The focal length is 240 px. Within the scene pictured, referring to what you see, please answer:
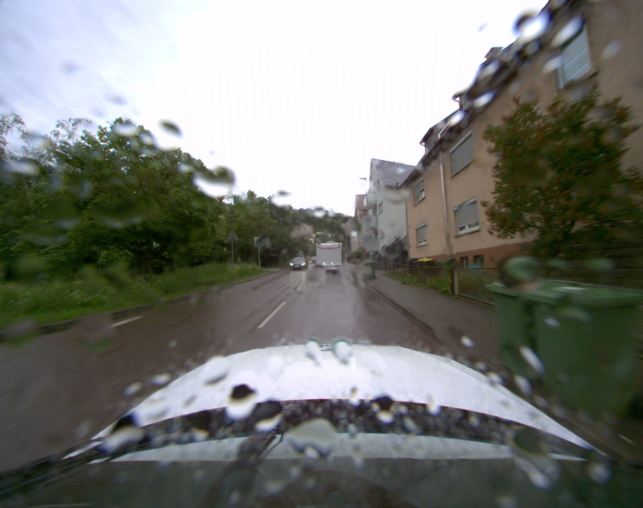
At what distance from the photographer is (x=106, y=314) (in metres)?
6.18

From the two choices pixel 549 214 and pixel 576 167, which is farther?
pixel 549 214

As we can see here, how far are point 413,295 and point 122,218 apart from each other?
36.2ft

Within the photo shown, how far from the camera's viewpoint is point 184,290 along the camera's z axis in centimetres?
983

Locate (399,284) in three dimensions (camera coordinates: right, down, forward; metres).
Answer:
(3.38, 1.44, 11.05)

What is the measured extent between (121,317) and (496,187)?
381 inches

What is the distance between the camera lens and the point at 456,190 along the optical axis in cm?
1120

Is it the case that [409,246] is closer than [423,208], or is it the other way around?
[423,208]

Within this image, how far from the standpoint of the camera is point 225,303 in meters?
7.86

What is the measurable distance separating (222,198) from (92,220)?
5.54 meters

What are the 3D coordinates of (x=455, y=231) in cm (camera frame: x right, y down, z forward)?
(614, -99, 1142)

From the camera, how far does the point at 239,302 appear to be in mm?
8086

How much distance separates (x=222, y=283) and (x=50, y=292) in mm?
6164

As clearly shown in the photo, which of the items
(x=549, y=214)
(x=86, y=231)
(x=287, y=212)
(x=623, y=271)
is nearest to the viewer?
(x=549, y=214)

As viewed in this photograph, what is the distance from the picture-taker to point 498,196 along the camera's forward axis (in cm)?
493

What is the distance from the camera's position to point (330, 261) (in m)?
20.5

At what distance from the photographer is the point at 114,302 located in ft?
23.3

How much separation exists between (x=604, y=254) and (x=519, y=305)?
4744 millimetres

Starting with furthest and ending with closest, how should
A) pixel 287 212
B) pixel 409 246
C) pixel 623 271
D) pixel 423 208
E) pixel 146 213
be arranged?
pixel 287 212 > pixel 409 246 > pixel 423 208 > pixel 146 213 > pixel 623 271

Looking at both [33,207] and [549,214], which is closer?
[549,214]

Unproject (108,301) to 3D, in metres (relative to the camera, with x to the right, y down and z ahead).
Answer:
(-6.45, 1.43, 7.14)

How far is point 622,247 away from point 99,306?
41.2 feet

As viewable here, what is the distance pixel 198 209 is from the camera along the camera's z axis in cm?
1163
